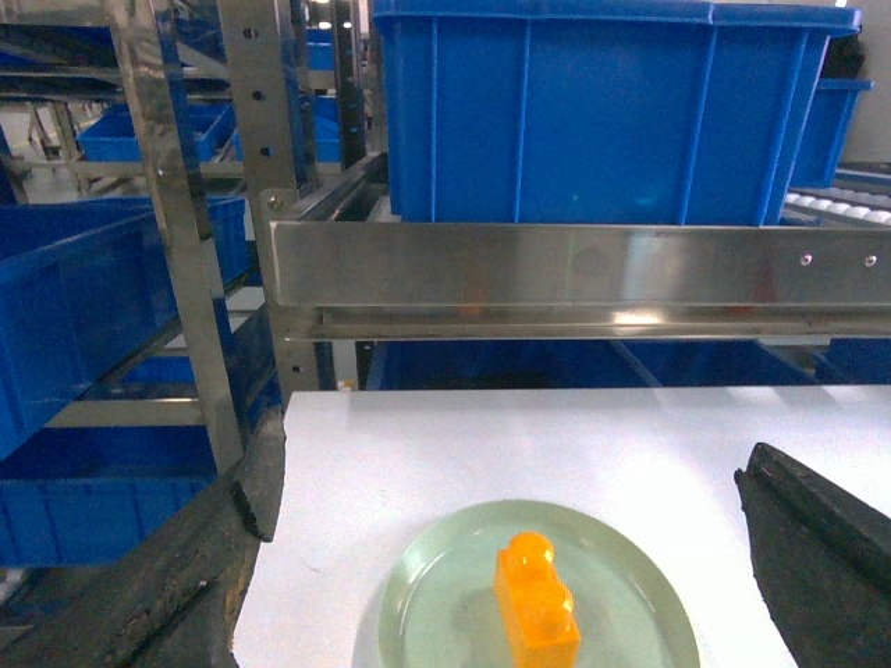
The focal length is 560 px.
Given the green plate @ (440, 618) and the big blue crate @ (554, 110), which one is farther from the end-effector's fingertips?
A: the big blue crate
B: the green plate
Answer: A
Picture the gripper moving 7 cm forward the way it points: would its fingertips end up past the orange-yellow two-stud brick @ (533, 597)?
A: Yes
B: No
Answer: B
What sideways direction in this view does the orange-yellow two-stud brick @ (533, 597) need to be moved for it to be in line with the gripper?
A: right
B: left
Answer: B
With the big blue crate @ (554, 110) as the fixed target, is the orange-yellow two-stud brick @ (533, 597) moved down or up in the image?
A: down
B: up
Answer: B
